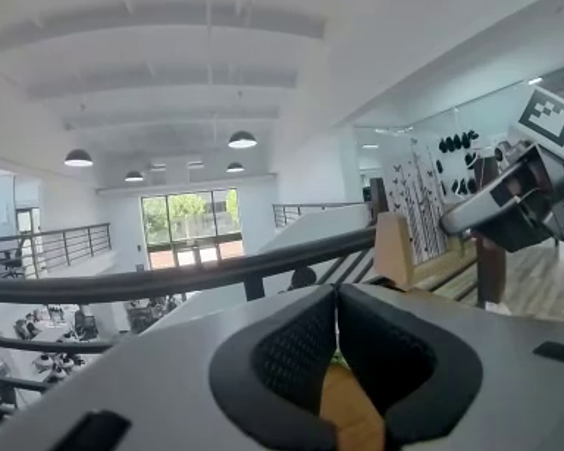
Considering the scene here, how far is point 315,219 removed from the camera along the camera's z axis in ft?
7.777

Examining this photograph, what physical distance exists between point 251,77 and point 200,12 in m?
1.741

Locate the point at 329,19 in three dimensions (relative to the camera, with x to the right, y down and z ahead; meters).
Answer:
(0.555, -2.977, 2.334)

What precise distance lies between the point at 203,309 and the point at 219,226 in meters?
4.691

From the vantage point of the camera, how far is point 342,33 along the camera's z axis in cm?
218.1

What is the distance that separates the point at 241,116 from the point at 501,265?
5.600 metres

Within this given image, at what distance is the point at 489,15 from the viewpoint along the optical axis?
630 mm

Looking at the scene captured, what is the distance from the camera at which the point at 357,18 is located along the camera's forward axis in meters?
1.842

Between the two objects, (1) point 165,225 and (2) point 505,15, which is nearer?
(2) point 505,15

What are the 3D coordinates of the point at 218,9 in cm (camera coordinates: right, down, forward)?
(-102.6, -273.6, 212.1)

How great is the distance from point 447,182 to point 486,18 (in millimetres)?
2921

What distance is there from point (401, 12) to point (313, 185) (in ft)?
11.060

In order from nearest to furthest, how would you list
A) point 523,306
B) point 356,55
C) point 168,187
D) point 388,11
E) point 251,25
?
point 523,306 → point 388,11 → point 356,55 → point 251,25 → point 168,187

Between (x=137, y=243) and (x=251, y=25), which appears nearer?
(x=251, y=25)

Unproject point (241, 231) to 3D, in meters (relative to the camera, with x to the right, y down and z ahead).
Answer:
(-1.168, 0.181, 6.635)

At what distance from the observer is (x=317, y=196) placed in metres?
4.325

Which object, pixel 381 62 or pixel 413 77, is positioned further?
pixel 381 62

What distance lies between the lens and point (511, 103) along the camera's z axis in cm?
167.0

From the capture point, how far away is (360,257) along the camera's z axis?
2.456 m

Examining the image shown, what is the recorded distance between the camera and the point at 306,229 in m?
2.345

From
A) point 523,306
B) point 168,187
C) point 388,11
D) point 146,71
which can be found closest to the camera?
point 523,306

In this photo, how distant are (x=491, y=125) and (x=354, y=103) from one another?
6.966 ft

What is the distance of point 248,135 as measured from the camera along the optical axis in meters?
3.748
